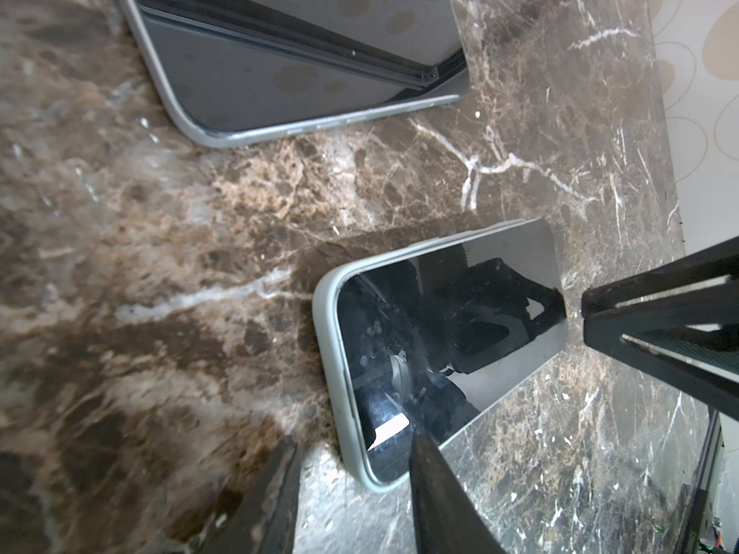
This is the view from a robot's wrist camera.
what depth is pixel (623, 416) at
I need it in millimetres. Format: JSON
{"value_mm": 282}

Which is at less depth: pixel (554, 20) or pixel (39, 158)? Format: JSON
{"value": "pixel (39, 158)"}

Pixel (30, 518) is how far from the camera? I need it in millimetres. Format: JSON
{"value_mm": 62}

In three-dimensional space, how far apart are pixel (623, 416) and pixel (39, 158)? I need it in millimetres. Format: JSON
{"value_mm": 392}

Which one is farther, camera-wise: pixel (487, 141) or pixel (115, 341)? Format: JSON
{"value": "pixel (487, 141)"}

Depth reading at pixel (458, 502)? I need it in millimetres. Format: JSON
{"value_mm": 68}

